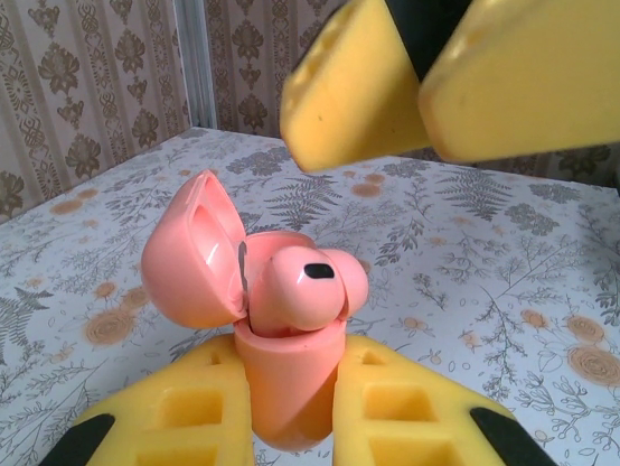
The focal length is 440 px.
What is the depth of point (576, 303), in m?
0.393
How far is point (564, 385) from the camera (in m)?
0.317
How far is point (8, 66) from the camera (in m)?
0.568
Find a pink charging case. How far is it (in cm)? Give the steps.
Pixel: (204, 266)
Edge pixels: (143, 249), (336, 366)
Size in pixels = √((336 - 143)² + (366 - 249)²) = 226 px
True size ≈ 3.9 cm
Depth = focal length · true size / size in pixels = 440 · 3.9 / 226 = 7.6 cm
